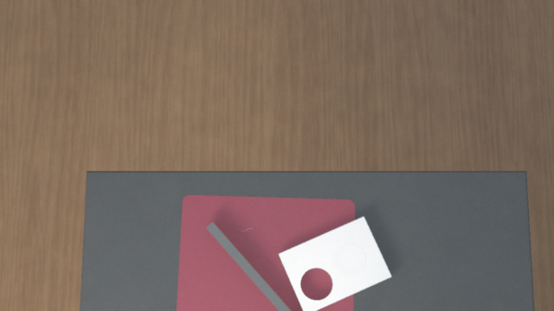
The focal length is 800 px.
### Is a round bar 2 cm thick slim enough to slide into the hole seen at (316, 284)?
yep

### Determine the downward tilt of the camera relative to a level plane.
79 deg

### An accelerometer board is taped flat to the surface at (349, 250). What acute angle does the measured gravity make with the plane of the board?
90 deg

